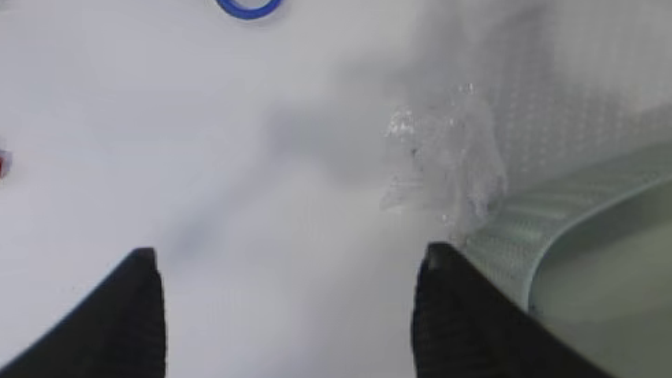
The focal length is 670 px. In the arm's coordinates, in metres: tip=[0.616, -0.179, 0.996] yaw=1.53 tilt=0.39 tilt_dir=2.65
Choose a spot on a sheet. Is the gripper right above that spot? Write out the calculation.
Sheet: pixel (445, 156)
Where the gripper would land: (207, 144)
Gap right in the image ≈ 0.117 m
Gap up in the image ≈ -0.009 m
Image right, in the arm's axes = (cos(yaw), sin(yaw)) = (cos(1.53), sin(1.53)) = (0.041, 0.999)
Image up, in the arm's axes = (-sin(yaw), cos(yaw)) = (-0.999, 0.041)
Move = gap right × image right + gap up × image up = 0.117 × (0.041, 0.999) + (-0.009) × (-0.999, 0.041) = (0.014, 0.117) m
Target = tip + move = (0.616, -0.179) + (0.014, 0.117) = (0.630, -0.062) m
Length of the move = √(0.014² + 0.117²) = 0.118 m
Lined up (within 0.02 m)? 0.118 ≥ 0.02, so no
